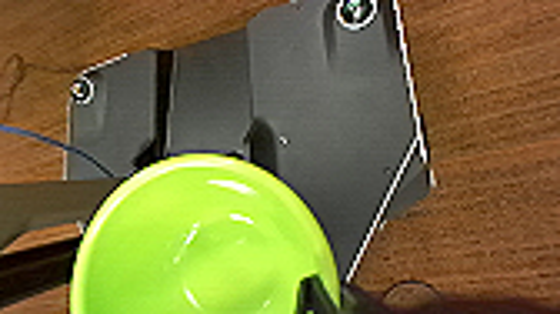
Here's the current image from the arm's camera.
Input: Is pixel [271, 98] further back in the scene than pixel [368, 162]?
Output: yes
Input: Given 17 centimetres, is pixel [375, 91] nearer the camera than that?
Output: no
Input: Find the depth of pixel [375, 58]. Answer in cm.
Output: around 41.7 centimetres
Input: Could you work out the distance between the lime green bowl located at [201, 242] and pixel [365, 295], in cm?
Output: around 9.2 centimetres
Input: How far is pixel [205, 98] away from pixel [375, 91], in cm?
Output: around 30.2 centimetres
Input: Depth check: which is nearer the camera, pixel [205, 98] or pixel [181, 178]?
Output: pixel [181, 178]
